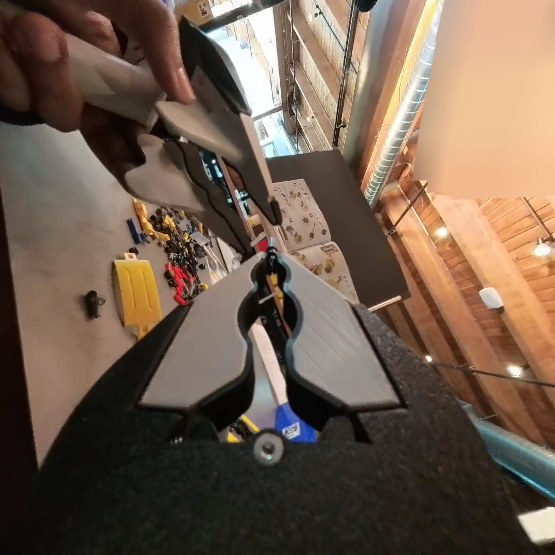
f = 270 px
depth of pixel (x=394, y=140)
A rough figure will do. Approximately 317 cm
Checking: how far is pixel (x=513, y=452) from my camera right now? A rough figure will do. Approximately 323 cm
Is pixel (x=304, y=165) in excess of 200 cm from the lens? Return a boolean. False
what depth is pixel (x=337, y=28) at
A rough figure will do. Approximately 461 cm
